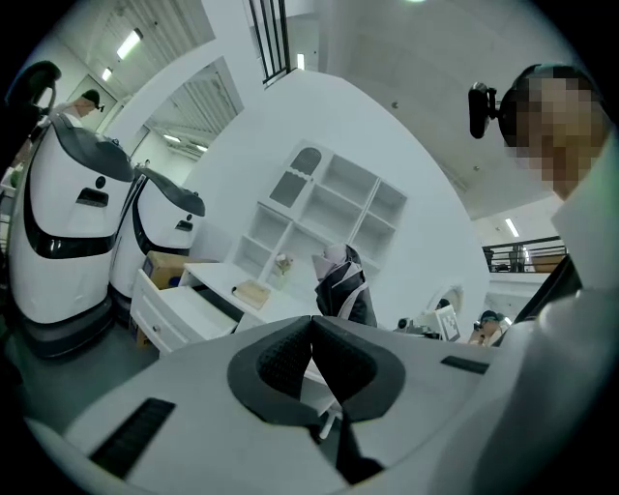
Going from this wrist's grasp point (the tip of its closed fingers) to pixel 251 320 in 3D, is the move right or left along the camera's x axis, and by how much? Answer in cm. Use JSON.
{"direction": "left", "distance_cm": 27.4}

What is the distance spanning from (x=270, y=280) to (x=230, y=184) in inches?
41.43

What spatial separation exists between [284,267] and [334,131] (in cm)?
158.3

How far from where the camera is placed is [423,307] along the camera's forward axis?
124.8cm

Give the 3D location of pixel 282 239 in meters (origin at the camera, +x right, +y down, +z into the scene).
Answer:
(-0.195, -0.053, 1.017)

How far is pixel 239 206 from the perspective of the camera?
1.297m

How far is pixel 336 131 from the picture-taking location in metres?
1.398

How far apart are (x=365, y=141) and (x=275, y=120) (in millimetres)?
1096

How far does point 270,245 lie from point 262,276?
32.3 cm

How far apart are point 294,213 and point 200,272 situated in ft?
2.272

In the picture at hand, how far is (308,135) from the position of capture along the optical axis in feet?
4.531

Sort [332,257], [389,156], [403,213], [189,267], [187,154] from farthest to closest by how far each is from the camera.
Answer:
[187,154] → [389,156] → [403,213] → [189,267] → [332,257]

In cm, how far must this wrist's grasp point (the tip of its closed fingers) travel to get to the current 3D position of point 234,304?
64.0

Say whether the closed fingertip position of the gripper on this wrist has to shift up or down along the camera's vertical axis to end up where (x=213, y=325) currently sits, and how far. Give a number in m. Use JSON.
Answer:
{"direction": "down", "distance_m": 0.339}

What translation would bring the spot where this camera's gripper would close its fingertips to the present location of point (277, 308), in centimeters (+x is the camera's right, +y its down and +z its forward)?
(-20.2, 30.9, 69.0)

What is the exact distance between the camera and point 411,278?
1.273m

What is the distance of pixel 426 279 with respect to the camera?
1275 millimetres

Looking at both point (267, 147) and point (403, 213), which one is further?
point (267, 147)

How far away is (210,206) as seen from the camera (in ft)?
4.240

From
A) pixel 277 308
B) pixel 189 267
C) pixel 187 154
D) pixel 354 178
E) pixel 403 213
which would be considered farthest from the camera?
pixel 187 154

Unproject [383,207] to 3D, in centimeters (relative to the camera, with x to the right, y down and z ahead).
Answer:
(70.4, -38.1, 129.8)

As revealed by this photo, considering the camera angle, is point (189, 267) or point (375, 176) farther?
point (375, 176)

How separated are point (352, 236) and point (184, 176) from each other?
563.6 cm

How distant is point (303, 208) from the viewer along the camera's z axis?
3.628 ft

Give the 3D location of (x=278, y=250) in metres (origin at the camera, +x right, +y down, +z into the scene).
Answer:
(-0.232, 0.029, 1.026)

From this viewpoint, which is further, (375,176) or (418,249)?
(418,249)

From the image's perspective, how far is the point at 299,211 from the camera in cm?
102.4
